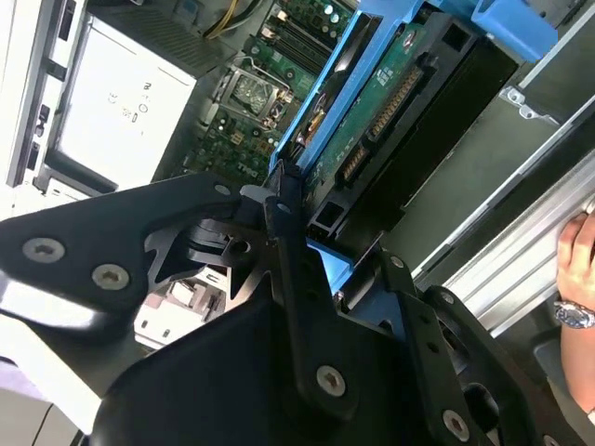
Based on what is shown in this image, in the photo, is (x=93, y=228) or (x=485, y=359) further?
(x=485, y=359)

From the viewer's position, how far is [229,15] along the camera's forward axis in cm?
34.1

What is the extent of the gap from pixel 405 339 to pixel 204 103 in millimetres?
371

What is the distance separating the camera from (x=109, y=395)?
54mm

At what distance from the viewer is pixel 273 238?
3.92 inches

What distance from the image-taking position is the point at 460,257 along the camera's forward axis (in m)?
0.306

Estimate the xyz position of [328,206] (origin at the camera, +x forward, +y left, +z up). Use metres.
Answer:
(0.119, -0.011, 0.005)

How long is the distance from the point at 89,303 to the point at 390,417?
0.059 m

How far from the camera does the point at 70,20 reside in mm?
237

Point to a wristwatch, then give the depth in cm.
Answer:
[572,315], 50.7 cm

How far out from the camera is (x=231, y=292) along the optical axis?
0.350ft

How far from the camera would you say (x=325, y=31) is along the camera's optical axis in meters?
0.355

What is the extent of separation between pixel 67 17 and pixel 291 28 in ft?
0.645

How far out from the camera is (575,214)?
1.551 ft

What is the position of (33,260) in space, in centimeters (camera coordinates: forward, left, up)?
(6.4, 4.6, -0.7)

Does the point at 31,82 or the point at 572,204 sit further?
the point at 572,204

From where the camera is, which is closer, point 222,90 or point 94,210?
point 94,210

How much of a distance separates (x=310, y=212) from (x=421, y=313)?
48 mm
